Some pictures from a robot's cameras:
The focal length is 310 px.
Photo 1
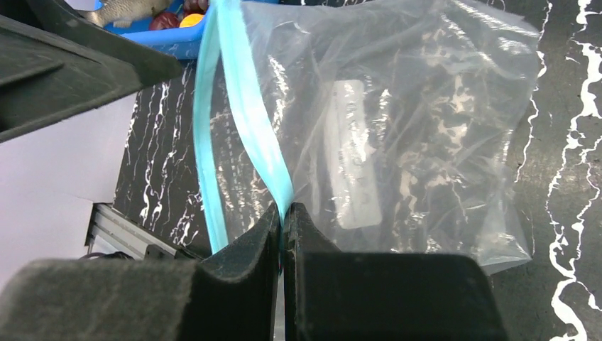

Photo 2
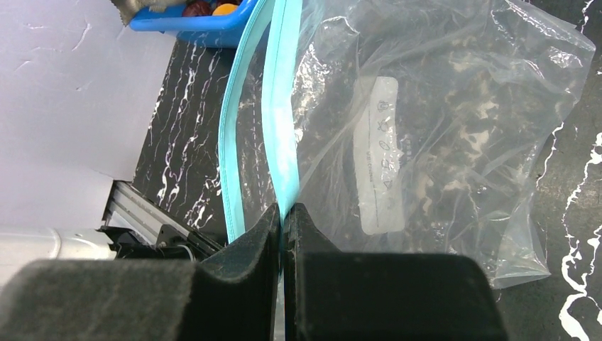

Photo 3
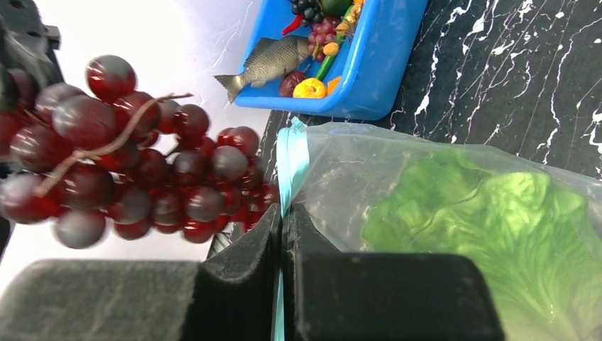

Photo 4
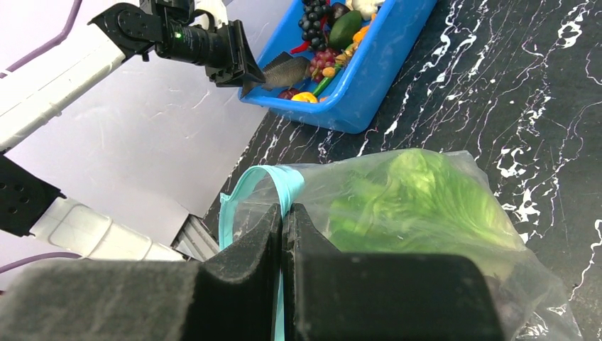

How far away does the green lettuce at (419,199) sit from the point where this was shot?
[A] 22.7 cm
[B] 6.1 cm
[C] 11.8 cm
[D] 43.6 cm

A

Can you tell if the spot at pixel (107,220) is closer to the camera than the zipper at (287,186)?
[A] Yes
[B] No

B

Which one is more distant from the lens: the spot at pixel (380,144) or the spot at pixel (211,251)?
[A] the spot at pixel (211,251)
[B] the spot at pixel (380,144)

A

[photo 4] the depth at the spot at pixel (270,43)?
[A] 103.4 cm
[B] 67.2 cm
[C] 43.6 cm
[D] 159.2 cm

B

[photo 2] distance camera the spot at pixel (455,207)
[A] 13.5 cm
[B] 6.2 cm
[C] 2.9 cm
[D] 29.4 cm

D

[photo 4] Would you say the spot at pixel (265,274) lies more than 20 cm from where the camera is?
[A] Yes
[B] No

B

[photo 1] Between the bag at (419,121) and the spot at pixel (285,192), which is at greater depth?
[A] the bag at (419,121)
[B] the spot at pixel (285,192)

A

